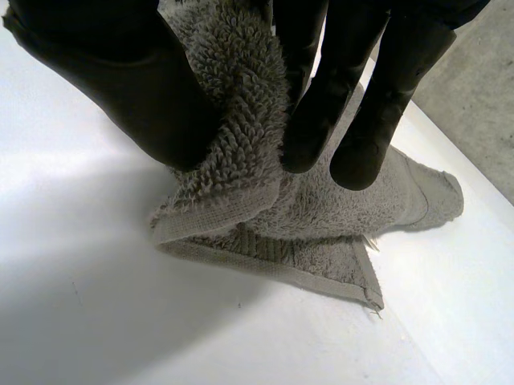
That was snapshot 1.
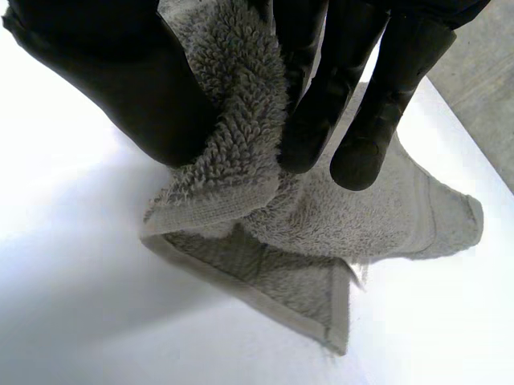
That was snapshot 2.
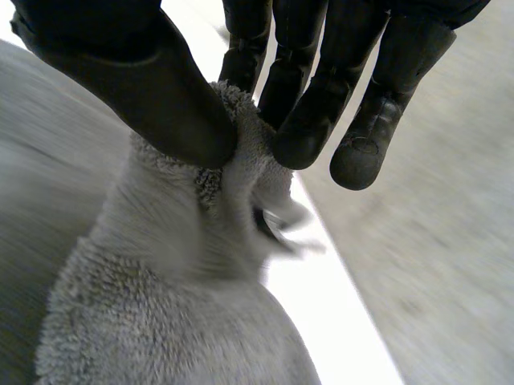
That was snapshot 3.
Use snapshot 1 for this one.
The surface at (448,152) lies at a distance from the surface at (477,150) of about 8.8 cm.
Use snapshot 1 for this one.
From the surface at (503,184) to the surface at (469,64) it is 23.6 cm.
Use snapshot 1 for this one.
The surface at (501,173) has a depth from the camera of 58.0 cm.
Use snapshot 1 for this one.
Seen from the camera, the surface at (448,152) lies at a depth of 56.5 cm.
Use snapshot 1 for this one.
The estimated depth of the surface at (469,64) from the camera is 59.5 cm.
